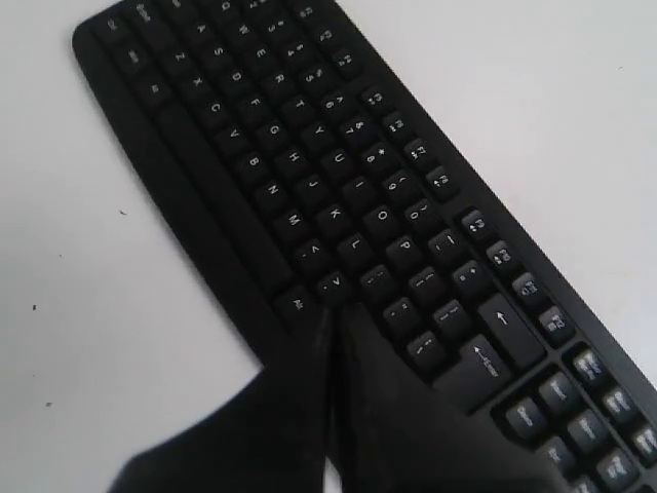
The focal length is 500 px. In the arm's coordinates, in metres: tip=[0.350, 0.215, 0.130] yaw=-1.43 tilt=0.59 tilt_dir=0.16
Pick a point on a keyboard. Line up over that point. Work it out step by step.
Keyboard: at (309, 175)
Going straight down, the gripper lands at: (327, 355)
Gap right in the image: about -0.011 m
Gap up in the image: about 0.090 m
Image right, in the arm's axes = (cos(yaw), sin(yaw)) = (cos(-1.43), sin(-1.43)) = (0.140, -0.990)
Image up, in the arm's axes = (-sin(yaw), cos(yaw)) = (0.990, 0.140)
Move = gap right * image right + gap up * image up = -0.011 * (0.140, -0.990) + 0.090 * (0.990, 0.140) = (0.088, 0.023) m
Goal = tip + move = (0.350, 0.215) + (0.088, 0.023) = (0.438, 0.238) m
Distance to move = sqrt(0.088^2 + 0.023^2) = 0.091 m
Already lined up (within 0.02 m)? 0.091 >= 0.02, so no
